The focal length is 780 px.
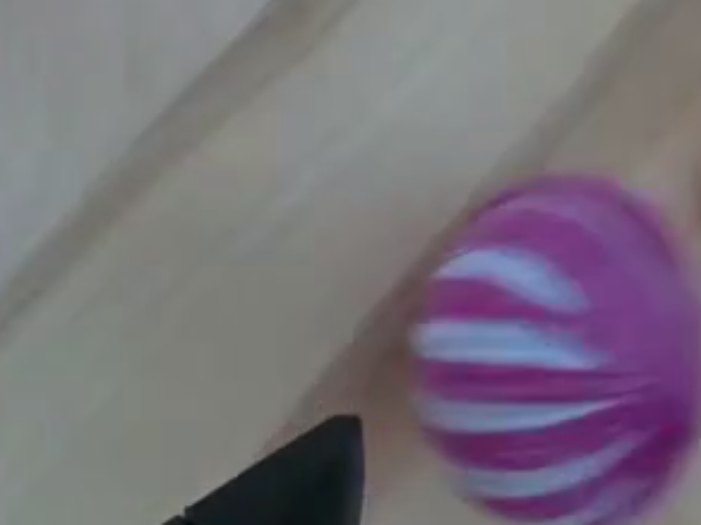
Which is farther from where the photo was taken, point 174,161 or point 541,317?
point 174,161

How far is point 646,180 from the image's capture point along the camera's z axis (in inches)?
5.88

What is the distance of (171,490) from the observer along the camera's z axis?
0.430 feet

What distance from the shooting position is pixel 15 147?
12.6cm

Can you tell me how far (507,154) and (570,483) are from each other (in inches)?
2.58

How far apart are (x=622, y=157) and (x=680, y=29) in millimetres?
29

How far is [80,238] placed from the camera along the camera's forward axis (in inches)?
5.03

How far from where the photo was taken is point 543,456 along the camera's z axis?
0.324ft

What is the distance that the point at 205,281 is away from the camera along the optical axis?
0.432ft

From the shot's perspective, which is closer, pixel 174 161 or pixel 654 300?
pixel 654 300

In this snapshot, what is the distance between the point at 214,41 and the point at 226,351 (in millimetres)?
50

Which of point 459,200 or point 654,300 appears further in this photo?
point 459,200

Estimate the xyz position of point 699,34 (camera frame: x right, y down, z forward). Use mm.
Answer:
(70, -46, 151)

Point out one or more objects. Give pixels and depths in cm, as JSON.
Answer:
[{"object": "striped purple ball", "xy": [555, 353], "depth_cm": 9.9}]

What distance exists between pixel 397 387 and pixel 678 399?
52 millimetres

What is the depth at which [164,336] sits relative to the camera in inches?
5.13

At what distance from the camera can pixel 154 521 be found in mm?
130

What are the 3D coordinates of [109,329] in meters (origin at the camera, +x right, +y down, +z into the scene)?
(-0.037, 0.011, 0.129)
